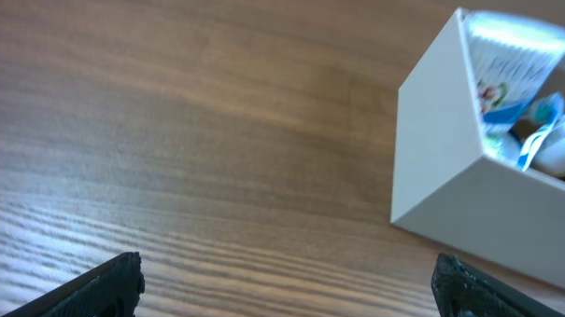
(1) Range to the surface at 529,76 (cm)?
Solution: Roughly 23.0 centimeters.
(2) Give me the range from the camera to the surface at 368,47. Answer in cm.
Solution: Roughly 39.7 centimeters.
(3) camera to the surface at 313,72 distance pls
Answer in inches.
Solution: Roughly 13.4 inches.
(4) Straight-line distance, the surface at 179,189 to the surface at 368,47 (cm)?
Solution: Roughly 30.7 centimeters.
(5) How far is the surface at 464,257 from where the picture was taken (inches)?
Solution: Roughly 9.7 inches.
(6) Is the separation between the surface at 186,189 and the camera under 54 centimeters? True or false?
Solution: True.
